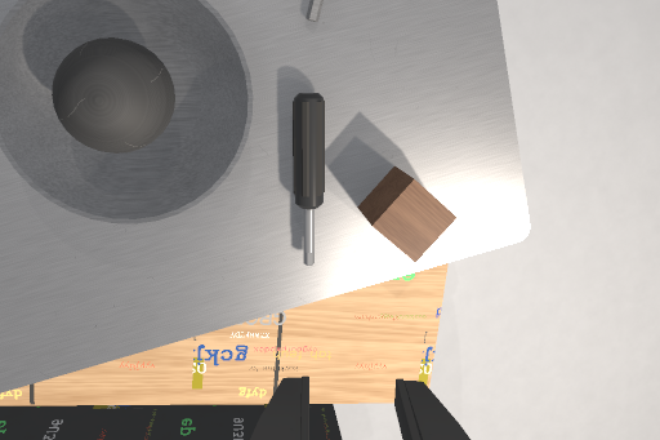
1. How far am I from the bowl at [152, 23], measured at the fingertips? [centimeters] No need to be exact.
about 26 centimeters
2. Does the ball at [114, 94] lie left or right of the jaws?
left
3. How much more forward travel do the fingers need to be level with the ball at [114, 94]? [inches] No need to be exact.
about 6 inches
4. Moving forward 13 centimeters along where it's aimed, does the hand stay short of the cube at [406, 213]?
yep
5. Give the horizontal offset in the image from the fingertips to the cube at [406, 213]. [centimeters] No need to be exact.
right by 5 centimeters
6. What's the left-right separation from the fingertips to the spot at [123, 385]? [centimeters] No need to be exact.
left by 15 centimeters
